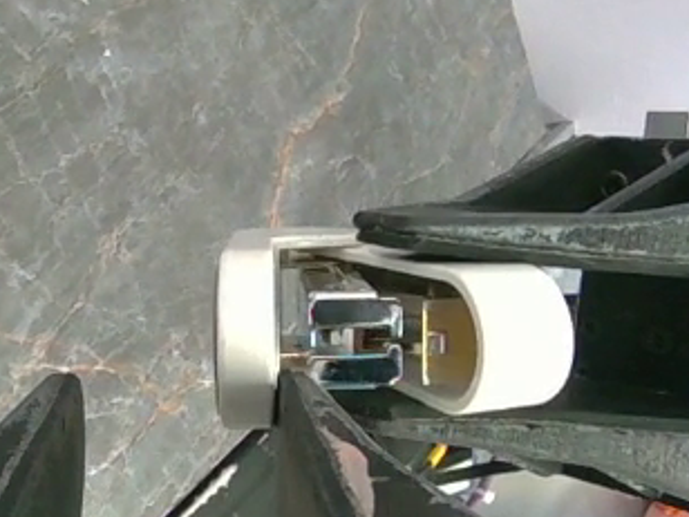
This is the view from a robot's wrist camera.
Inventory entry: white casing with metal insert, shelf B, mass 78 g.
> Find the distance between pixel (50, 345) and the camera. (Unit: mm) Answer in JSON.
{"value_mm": 376}
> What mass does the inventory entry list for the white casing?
78 g
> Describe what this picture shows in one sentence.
A white object with shiny metal parts inside sits between dark gripper jaws above a grey, marble-patterned surface with orange-brown veins.
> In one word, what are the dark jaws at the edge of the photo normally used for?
Gripping
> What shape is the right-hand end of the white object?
Rounded, like a U
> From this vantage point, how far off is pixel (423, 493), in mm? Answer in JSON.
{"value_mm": 99}
